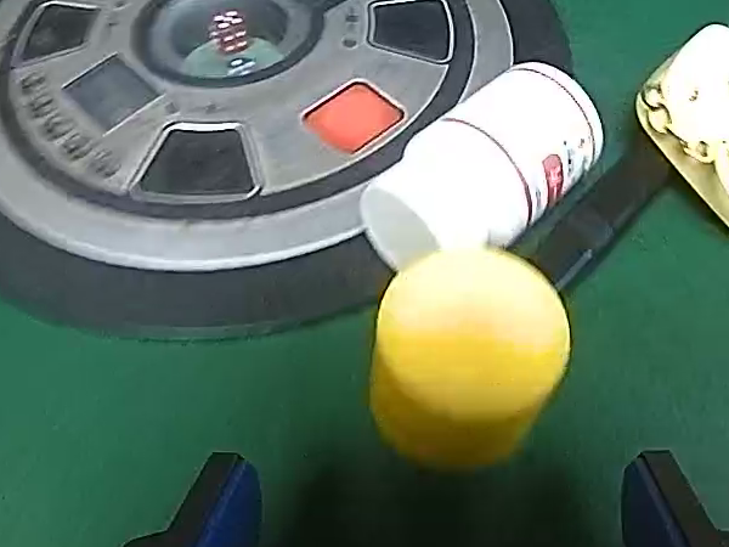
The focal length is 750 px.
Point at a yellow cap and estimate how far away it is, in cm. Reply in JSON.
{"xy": [472, 331], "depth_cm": 14.5}
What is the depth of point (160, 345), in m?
0.169
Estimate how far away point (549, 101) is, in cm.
18.0
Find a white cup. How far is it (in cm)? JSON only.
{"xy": [485, 172], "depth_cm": 16.7}
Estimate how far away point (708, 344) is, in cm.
18.7
